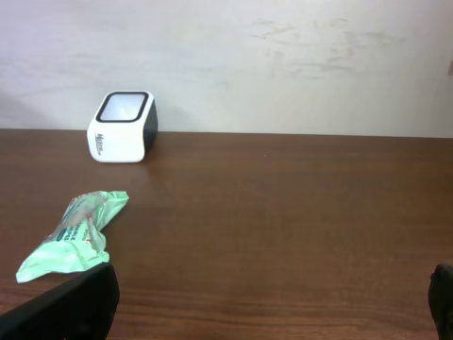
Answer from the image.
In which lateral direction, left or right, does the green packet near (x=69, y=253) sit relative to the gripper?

left

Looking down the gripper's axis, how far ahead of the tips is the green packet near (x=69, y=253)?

16.1 centimetres in the pointing direction.

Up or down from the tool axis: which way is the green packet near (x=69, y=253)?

Go down.

